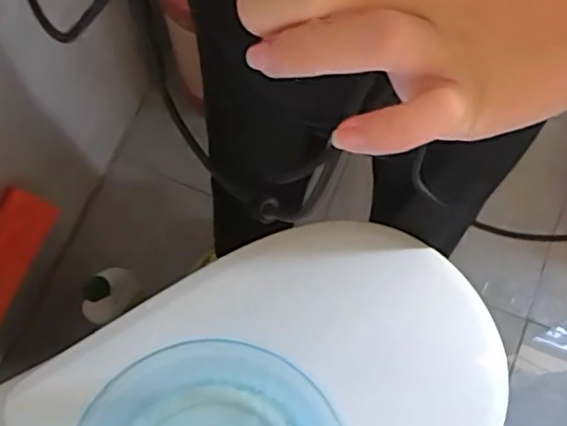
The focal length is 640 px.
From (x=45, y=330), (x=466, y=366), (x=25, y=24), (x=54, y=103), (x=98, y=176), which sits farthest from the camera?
(x=98, y=176)

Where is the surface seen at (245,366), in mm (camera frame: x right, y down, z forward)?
(-34, 140, 568)

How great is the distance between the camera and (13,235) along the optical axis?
0.836 m

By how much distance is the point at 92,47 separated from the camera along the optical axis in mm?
977

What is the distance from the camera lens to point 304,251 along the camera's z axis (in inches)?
27.63

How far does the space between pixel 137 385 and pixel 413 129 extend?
0.465m

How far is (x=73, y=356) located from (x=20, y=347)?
500 mm

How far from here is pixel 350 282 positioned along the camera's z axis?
0.696m

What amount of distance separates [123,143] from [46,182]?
0.245m

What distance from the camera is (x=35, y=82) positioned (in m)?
0.890

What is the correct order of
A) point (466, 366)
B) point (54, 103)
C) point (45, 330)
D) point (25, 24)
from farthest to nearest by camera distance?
point (45, 330) → point (54, 103) → point (25, 24) → point (466, 366)

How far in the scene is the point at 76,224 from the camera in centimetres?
116.3

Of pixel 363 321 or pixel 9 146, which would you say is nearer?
pixel 363 321

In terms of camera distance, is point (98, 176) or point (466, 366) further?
point (98, 176)

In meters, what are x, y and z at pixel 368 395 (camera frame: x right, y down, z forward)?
(0.091, 0.194, 0.660)

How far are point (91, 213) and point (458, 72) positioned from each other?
1.052m

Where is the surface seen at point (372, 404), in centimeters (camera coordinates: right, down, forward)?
(9.4, 20.3, 65.6)

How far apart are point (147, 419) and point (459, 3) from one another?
0.510 meters

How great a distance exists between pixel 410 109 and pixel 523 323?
1.050 m

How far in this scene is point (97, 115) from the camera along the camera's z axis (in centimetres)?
105.7

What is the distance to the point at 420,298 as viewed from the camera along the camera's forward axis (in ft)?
2.257

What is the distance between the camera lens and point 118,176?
117.9 cm

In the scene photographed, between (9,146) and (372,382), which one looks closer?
(372,382)
